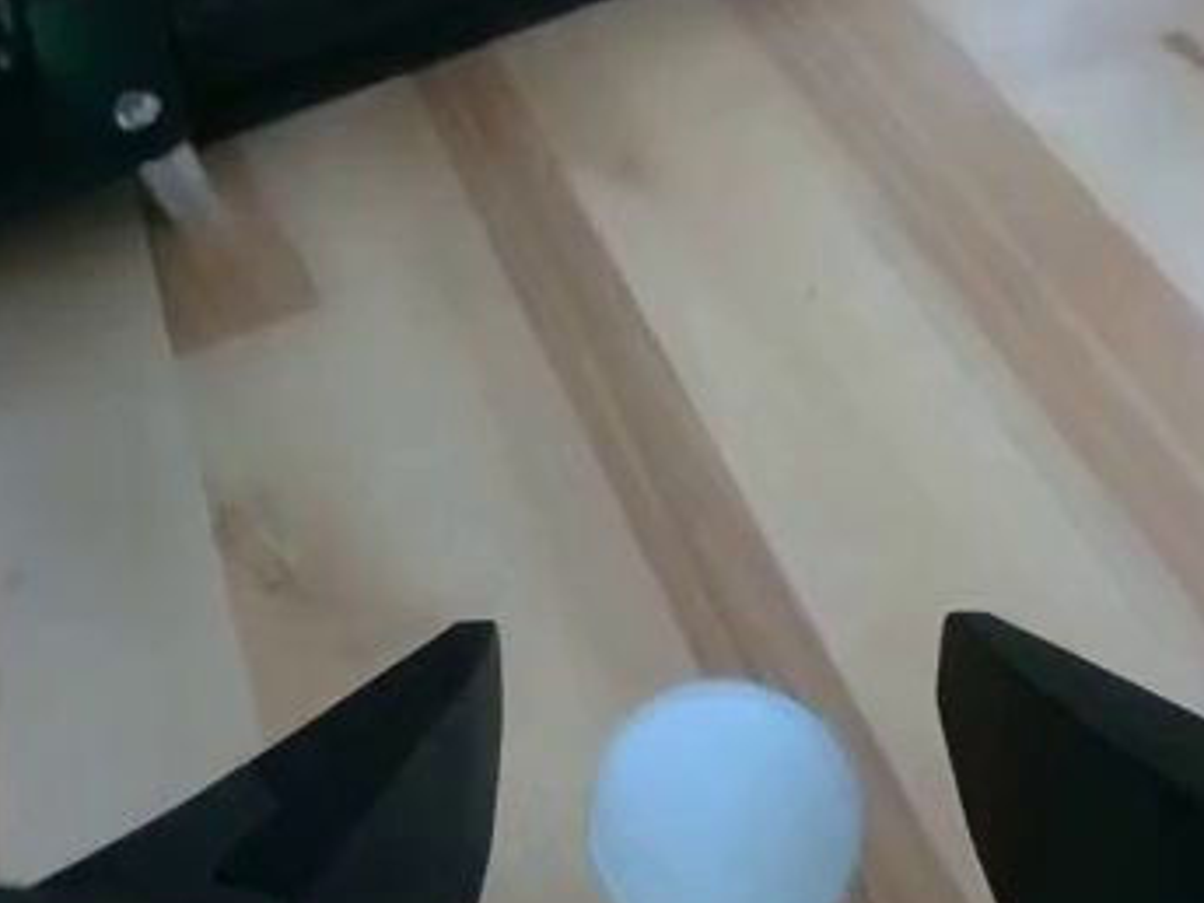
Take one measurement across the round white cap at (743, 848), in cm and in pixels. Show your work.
Physical size ≈ 2.5 cm
Opposite edges: (590, 801), (854, 883)
Size in the image = √((854 − 590)² + (883 − 801)²) = 276 px
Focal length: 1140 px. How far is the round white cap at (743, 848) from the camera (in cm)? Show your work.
Depth = focal length × physical size / size in the image = 1140 × 2.5 / 276 = 10.3 cm
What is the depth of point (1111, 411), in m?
0.193
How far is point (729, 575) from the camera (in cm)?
18.6
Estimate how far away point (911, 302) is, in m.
0.210
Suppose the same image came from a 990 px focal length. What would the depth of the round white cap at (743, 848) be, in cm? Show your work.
Depth = focal length × physical size / size in the image = 990 × 2.5 / 276 = 9.0 cm
